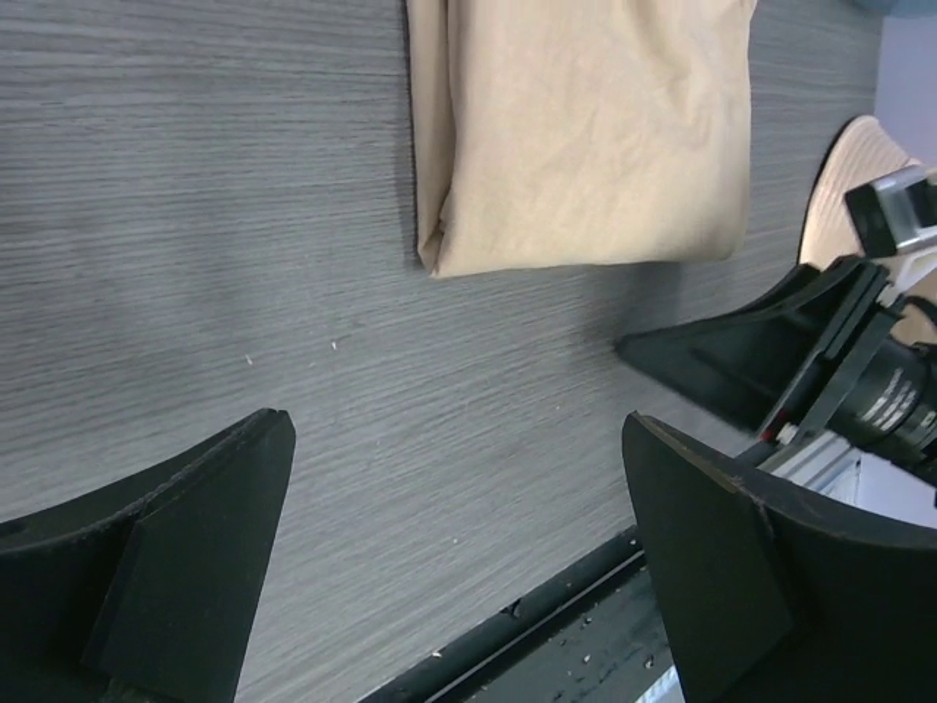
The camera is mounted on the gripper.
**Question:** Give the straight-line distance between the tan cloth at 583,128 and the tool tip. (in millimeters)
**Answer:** 171 mm

